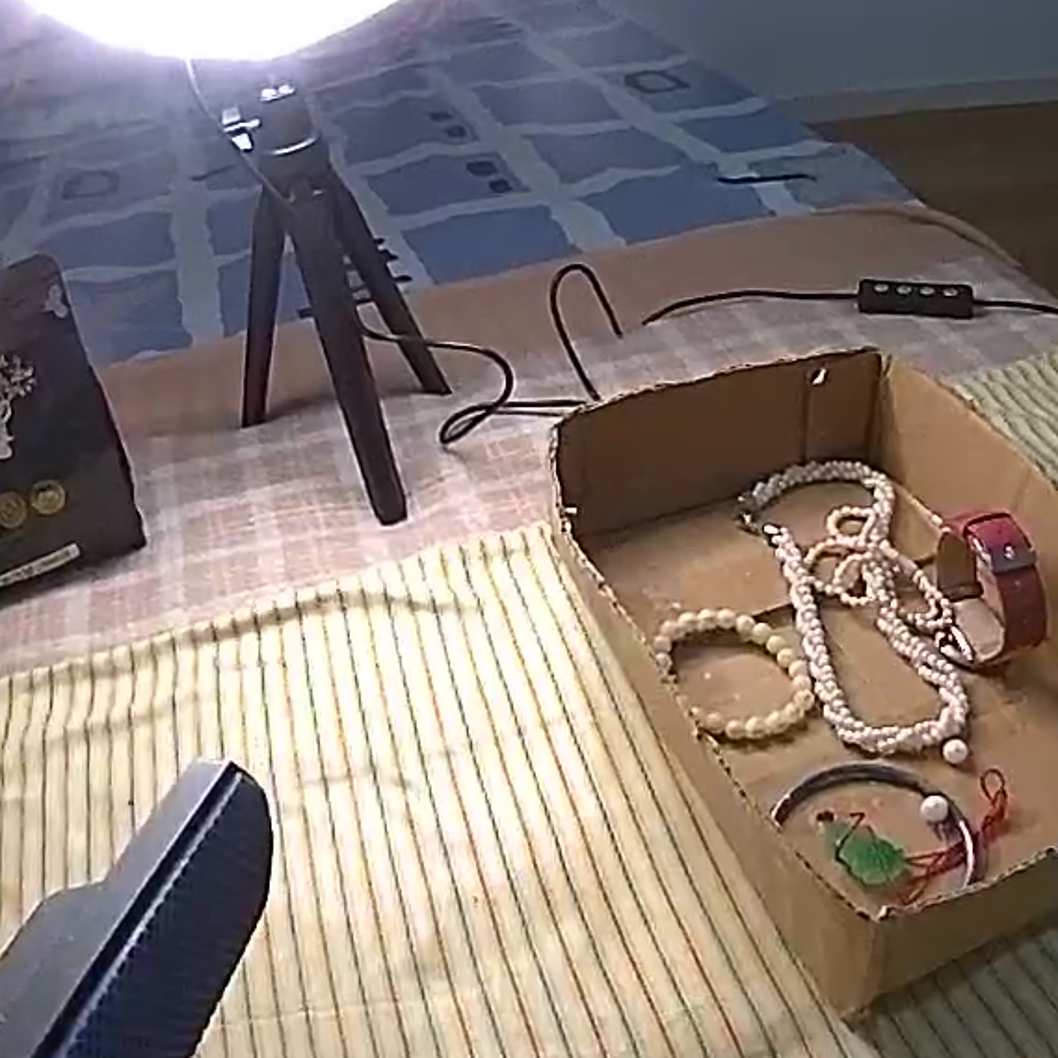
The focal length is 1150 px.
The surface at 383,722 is 0.0 inches above the bed.
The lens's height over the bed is 12.6 inches.
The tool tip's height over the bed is 8.5 inches.
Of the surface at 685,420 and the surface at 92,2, the surface at 685,420 is lower.
